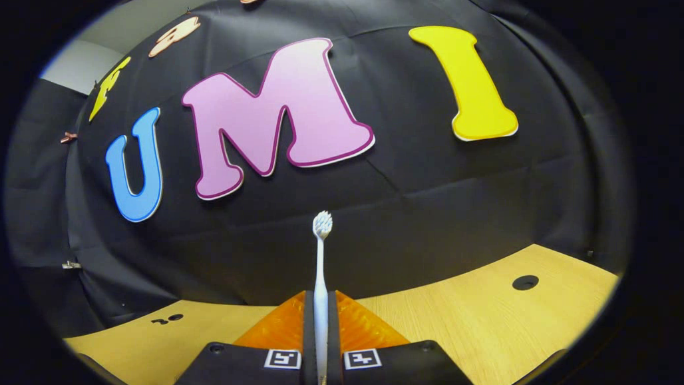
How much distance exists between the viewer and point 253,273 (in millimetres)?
411

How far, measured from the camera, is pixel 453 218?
35.4cm

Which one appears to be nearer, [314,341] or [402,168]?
[314,341]

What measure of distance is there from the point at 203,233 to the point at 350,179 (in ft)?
1.14

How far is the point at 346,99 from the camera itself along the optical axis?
336mm

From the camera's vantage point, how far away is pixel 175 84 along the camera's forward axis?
342 millimetres

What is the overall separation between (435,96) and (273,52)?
1.070 ft

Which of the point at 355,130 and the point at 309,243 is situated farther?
the point at 309,243

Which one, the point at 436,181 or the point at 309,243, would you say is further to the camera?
the point at 309,243

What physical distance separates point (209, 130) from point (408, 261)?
0.49 meters

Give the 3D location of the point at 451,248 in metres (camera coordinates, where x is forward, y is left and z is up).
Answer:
(0.364, -0.216, -0.120)

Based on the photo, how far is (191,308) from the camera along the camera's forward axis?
0.45m

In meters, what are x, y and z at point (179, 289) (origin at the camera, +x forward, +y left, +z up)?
(0.454, 0.495, -0.343)

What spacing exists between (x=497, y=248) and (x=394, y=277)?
240mm

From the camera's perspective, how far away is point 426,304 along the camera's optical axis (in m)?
0.30

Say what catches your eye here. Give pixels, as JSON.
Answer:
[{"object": "white toothbrush", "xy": [321, 288]}]

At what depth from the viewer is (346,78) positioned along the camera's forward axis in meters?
0.33

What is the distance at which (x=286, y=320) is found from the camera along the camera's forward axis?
87 millimetres
